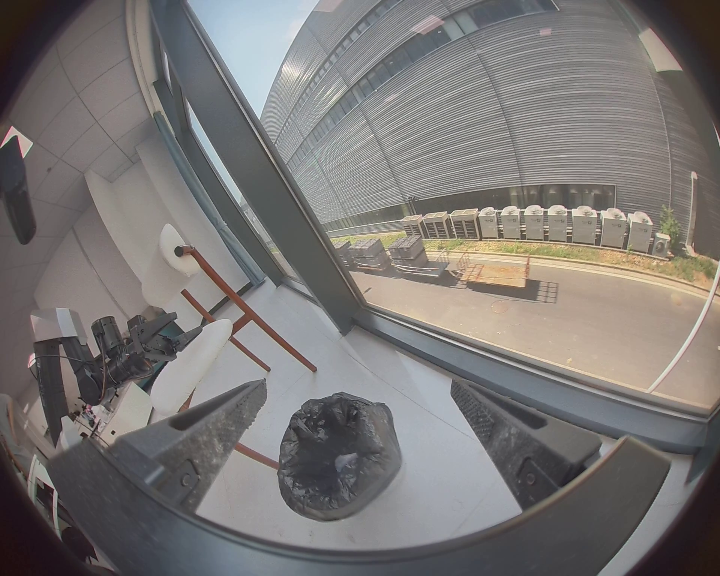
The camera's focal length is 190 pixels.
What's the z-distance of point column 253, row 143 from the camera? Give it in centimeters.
It's about 54.7 centimeters away.

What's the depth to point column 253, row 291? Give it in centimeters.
The depth is 260.5 centimeters.

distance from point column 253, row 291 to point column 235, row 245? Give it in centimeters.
70.4 centimeters

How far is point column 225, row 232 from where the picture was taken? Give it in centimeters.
Looks like 228.6 centimeters.

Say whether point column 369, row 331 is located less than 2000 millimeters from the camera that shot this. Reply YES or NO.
YES

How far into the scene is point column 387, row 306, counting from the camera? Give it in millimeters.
Approximately 833 millimeters.

